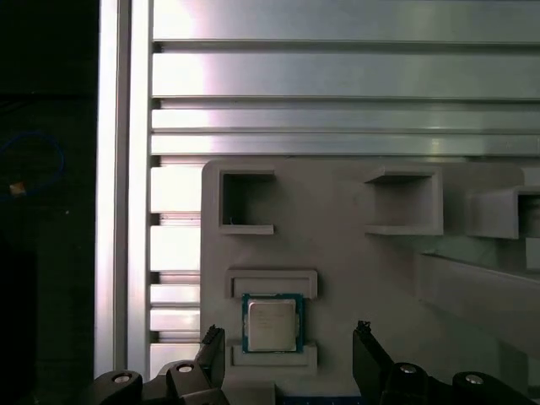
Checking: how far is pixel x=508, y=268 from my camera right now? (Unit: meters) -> approximately 0.223 m
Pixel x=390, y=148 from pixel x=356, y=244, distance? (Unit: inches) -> approximately 2.8 in
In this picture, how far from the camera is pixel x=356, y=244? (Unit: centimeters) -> approximately 22.1 cm
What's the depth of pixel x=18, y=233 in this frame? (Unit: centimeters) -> approximately 106.9 cm
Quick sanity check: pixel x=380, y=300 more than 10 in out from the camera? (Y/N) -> N
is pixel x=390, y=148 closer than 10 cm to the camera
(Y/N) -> N
